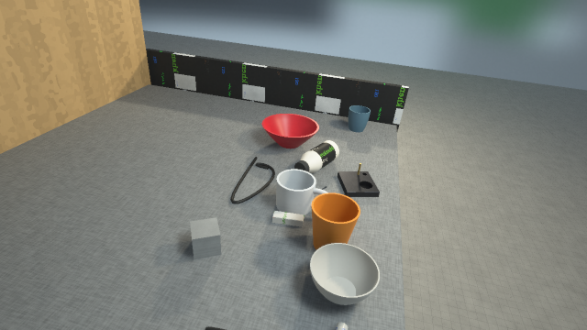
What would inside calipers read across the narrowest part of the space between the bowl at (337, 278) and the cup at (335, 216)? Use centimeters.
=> 1.1 cm
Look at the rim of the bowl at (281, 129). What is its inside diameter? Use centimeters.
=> 13.1 cm
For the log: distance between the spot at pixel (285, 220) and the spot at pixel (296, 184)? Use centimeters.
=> 9.2 cm
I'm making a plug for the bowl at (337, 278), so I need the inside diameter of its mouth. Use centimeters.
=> 9.0 cm
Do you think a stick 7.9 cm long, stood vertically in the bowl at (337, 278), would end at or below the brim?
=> No
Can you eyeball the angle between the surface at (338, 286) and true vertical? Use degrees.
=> 90 deg
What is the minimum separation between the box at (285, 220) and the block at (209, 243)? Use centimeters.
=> 9.6 cm
